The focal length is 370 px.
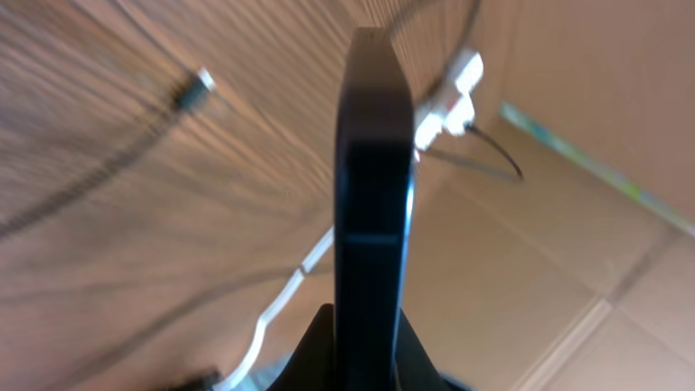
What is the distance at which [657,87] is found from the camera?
510 mm

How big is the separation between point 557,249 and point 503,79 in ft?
1.34

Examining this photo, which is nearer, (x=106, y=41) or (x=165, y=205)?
(x=106, y=41)

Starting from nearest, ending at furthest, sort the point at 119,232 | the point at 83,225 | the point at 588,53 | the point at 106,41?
1. the point at 106,41
2. the point at 83,225
3. the point at 119,232
4. the point at 588,53

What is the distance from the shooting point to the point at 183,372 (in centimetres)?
49.7

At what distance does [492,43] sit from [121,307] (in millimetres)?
597

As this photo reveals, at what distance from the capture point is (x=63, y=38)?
6.51 inches

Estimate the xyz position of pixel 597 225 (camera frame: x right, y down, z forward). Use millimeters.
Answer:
(571, 68, 821)

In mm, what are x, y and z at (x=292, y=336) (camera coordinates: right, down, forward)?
(-119, 305, 790)

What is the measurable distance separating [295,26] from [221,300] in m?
0.33

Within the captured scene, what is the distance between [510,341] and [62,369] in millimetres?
825

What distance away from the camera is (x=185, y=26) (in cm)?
20.3

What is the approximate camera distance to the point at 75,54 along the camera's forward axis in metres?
0.17

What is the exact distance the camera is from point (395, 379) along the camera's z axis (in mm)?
60

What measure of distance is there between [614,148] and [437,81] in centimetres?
47.2

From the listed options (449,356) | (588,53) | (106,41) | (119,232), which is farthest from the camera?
(449,356)

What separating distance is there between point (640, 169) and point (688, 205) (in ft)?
0.37

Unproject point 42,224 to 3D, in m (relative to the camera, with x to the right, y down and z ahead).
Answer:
(-0.179, 0.017, 0.214)

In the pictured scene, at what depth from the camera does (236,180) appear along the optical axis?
32.0 centimetres

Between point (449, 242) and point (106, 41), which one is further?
point (449, 242)

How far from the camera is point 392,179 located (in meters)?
0.05

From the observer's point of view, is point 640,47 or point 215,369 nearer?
point 640,47

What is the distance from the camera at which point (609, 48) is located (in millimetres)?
511
